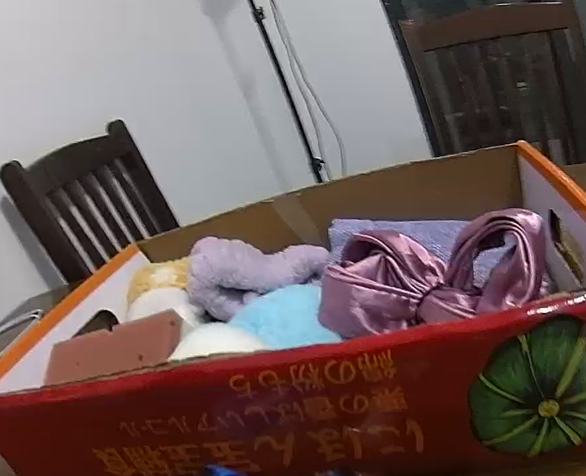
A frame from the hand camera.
So how far is pixel [16, 366] from pixel [414, 172]? (Unit: cm) 30cm
So how far is pixel [232, 43] from pixel [425, 148]? (Unit: cm) 82cm
So how far is pixel [2, 261] from pixel [287, 367]? (Unit: cm) 80cm
please estimate depth for pixel [16, 366]
(Unit: cm) 27cm
Estimate depth: pixel [287, 367]. (Unit: cm) 16cm
Depth to pixel [232, 43], please. (Unit: cm) 181cm
Distance of pixel [92, 383] from the lens? (Unit: cm) 19cm
Along the viewing direction, how far away is pixel [425, 148]? (Unit: cm) 182cm
